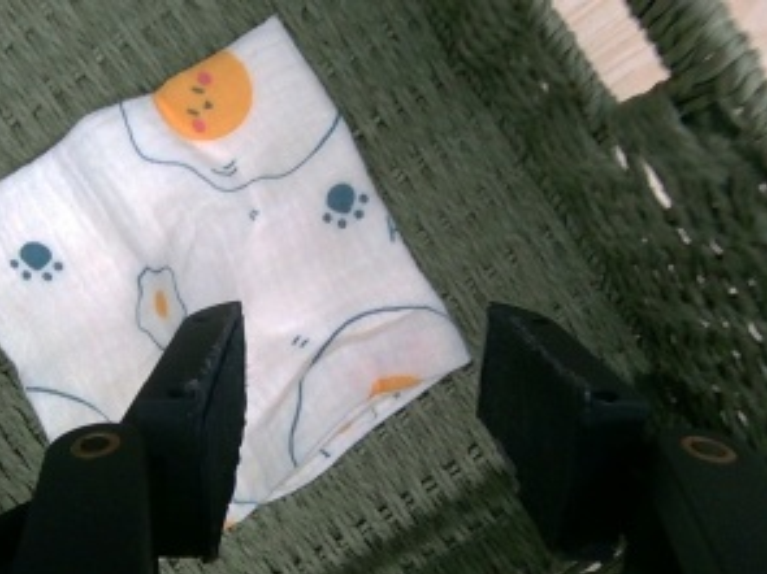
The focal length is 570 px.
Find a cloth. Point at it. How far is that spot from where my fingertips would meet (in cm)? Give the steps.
Where the fingertips would meet: at (362, 349), depth ≈ 11.4 cm
Cloth: at (198, 203), depth ≈ 19.6 cm
Forward = object depth - fingertip depth = 19.6 - 11.4 = 8.2 cm
Right of the fingertips ≈ -5.0 cm
Down from the fingertips ≈ -4.5 cm
Straight-line distance = sqrt(forward^2 + right^2 + down^2) = sqrt(8.2^2 + (-5.0)^2 + (-4.5)^2) = 10.6 cm
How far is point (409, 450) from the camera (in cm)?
22.2
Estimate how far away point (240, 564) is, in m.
0.229
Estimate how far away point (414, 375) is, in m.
0.202
